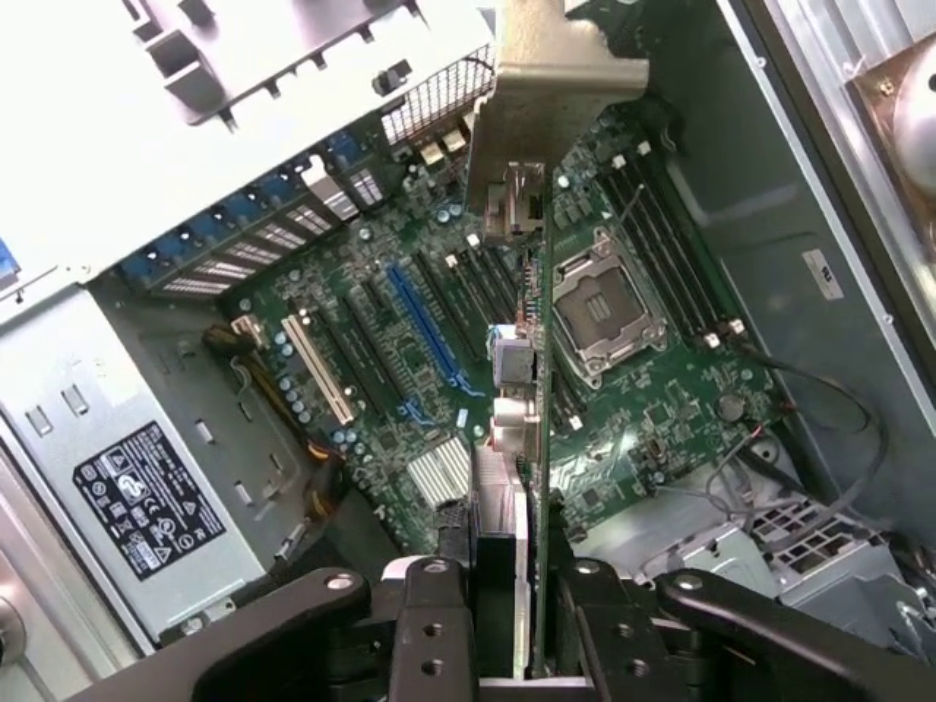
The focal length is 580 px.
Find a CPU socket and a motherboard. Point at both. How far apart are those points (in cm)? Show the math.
CPU socket: at (609, 318), depth ≈ 42.2 cm
Motherboard: at (375, 325), depth ≈ 41.9 cm
Gap across the image ≈ 17.1 cm
Depth gap = 42.2 - 41.9 = 0.3 cm
Total distance = sqrt(gap across the image^2 + depth gap^2) = sqrt(17.1^2 + 0.3^2) = 17.1 cm
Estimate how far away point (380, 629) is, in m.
0.100
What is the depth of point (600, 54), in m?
0.090
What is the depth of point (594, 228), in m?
0.418
